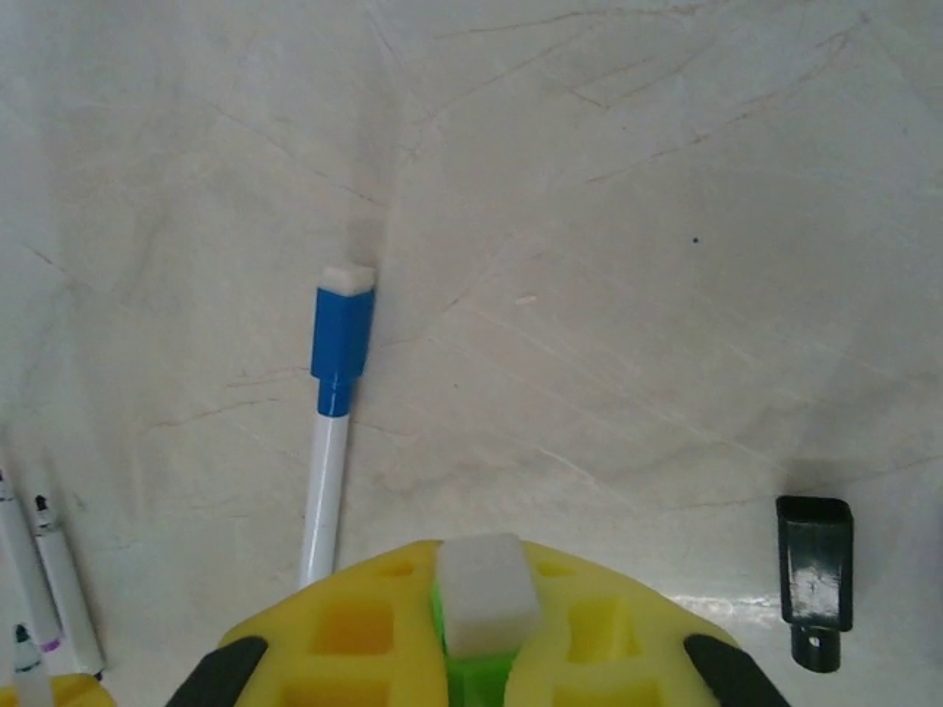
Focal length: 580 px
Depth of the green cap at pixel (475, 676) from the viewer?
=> 0.062 m.
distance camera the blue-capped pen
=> 0.154 m.
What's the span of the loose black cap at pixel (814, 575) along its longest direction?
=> 0.036 m.
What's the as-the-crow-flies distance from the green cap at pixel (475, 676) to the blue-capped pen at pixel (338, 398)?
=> 0.101 m.
